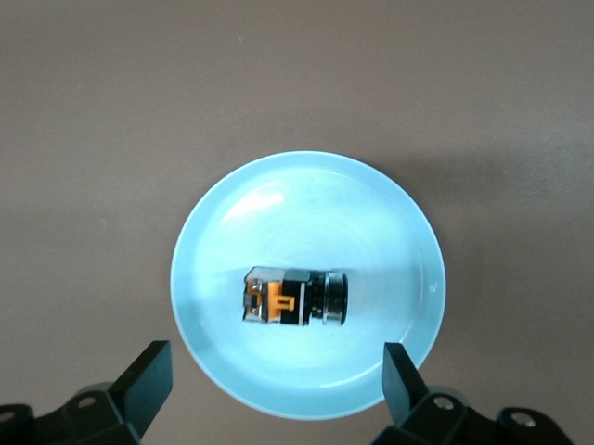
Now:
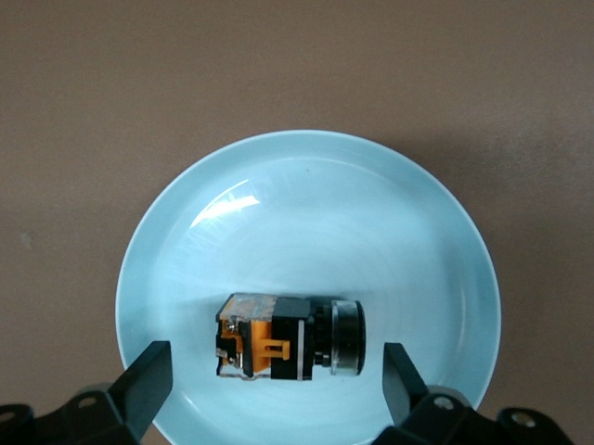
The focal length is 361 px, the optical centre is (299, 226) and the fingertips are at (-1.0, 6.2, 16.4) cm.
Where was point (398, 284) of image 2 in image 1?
[375, 263]
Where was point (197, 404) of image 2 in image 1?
[225, 349]
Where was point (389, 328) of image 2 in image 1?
[368, 295]
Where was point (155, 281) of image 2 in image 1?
[199, 256]
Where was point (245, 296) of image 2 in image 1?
[263, 268]
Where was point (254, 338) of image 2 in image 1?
[270, 295]
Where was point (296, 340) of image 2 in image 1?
[299, 296]
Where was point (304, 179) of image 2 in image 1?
[309, 185]
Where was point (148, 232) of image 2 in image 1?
[195, 221]
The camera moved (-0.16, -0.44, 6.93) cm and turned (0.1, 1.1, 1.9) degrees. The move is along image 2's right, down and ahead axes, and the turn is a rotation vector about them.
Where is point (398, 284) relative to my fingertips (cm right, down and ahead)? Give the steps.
In image 1: (375, 263)
Lens distortion: small
Corrected for the turn = (375, 263) rotated by (-0.1, -1.1, -1.9) degrees = (369, 261)
Shift in x = 369 − 398 = -29 px
Pixels from centre = 369 − 299 = 70 px
Depth = (focal length × move right − pixels from centre × move ahead) / shift = (361 × (-0.16) − 70 × 6.93) / (-29) = (-57.76 − 485.1) / (-29) = -542.86 / (-29) = 18.7 cm
Right of the camera = (x − centre x) × depth / focal length = (398 − 299) × 18.7 / 361 = 5.1 cm
Down from the camera = (y − centre y) × depth / focal length = (284 − 226) × 18.7 / 361 = 3.0 cm
Offset = (right, down, depth) − fingertips = (5.1, 3.0, 18.7) − (-1.0, 6.2, 16.4) = (6.1, -3.2, 2.3) cm
Between the fingers? no
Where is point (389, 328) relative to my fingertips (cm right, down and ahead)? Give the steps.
In image 1: (368, 295)
Lens distortion: small
Corrected for the turn = (368, 295) rotated by (-0.1, -1.1, -1.9) degrees = (363, 293)
Shift in y = 293 − 328 = -35 px
Pixels from centre = 293 − 226 = 67 px
Depth = (focal length × move down − pixels from centre × move ahead) / shift = (361 × (-0.44) − 67 × 6.93) / (-35) = (-158.84 − 464.31) / (-35) = -623.15 / (-35) = 17.8 cm
Right of the camera = (x − centre x) × depth / focal length = (389 − 299) × 17.8 / 361 = 4.4 cm
Down from the camera = (y − centre y) × depth / focal length = (328 − 226) × 17.8 / 361 = 5.0 cm
Offset = (right, down, depth) − fingertips = (4.4, 5.0, 17.8) − (-1.0, 6.2, 16.4) = (5.4, -1.2, 1.4) cm
Between the fingers? no
